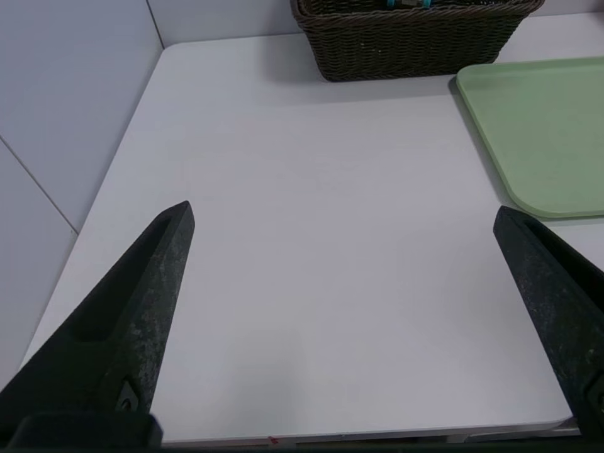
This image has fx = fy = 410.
What is the depth value of the spot at pixel (81, 203), in cm? A rough figure will do. Answer in a sentence. From the lens, the spot at pixel (81, 203) is about 43 cm away.
What is the depth value of the spot at pixel (29, 346), in cm? A rough figure will do. Answer in a sentence. From the lens, the spot at pixel (29, 346) is about 34 cm away.
What is the depth value of the spot at pixel (69, 72), in cm? A rough figure will do. Answer in a sentence. From the lens, the spot at pixel (69, 72) is about 42 cm away.
What is the depth value of the spot at pixel (171, 34), in cm? A rough figure will do. Answer in a sentence. From the lens, the spot at pixel (171, 34) is about 67 cm away.
What is the depth value of the spot at pixel (603, 251), in cm? A rough figure will do. Answer in a sentence. From the lens, the spot at pixel (603, 251) is about 34 cm away.
What is the depth value of the spot at pixel (252, 331), in cm? A rough figure will do. Answer in a sentence. From the lens, the spot at pixel (252, 331) is about 32 cm away.
Tell me how far it is between the spot at pixel (81, 203) and the spot at pixel (171, 34). (Unit: cm) A rough figure will do. Answer in a sentence. The spot at pixel (81, 203) and the spot at pixel (171, 34) sit about 38 cm from each other.
